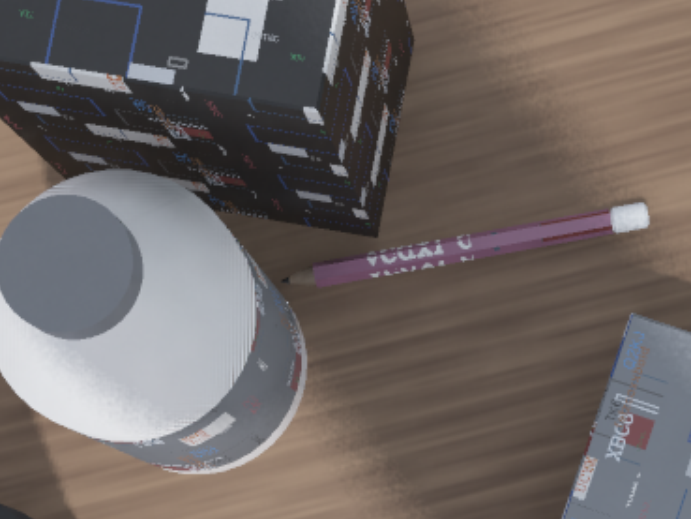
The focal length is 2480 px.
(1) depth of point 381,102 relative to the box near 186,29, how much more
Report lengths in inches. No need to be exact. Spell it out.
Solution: four inches
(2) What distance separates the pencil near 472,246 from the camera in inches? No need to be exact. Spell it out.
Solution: twenty-eight inches
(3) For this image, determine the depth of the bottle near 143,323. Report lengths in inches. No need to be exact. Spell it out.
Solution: twenty-two inches
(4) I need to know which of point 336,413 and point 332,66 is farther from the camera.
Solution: point 336,413
